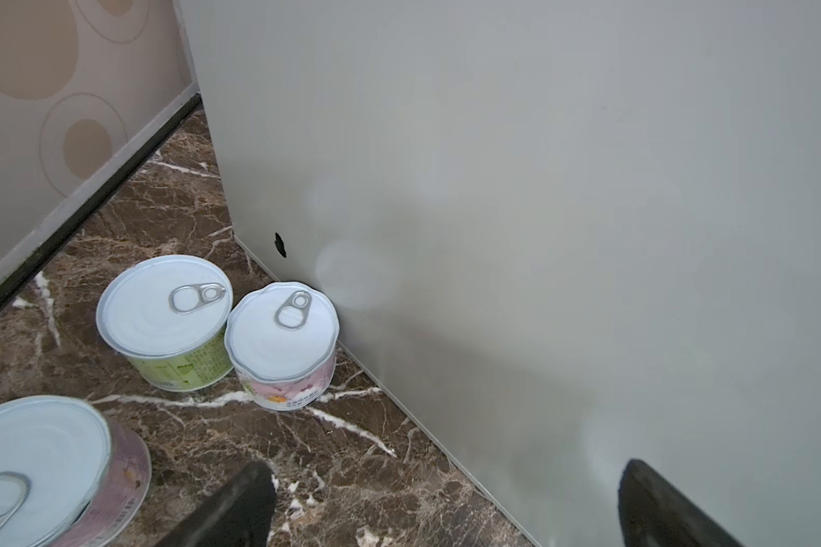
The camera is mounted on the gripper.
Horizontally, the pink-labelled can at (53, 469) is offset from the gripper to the left.
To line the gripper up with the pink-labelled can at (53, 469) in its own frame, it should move 0.199 m left and 0.071 m down.
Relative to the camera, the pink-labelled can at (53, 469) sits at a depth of 0.178 m.
